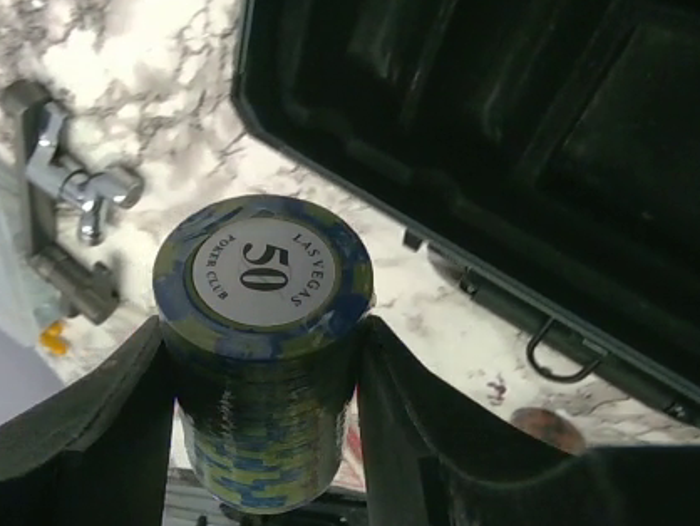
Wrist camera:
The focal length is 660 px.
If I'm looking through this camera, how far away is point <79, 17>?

34.0 centimeters.

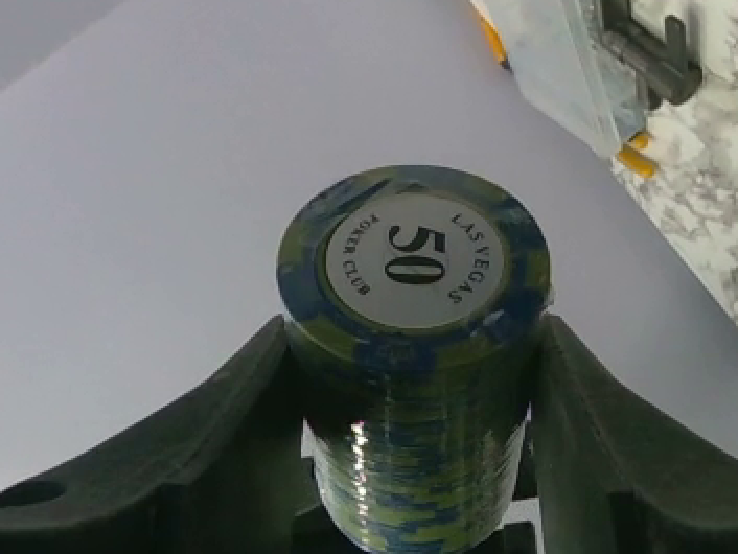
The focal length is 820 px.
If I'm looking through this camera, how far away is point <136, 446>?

9.2 centimeters.

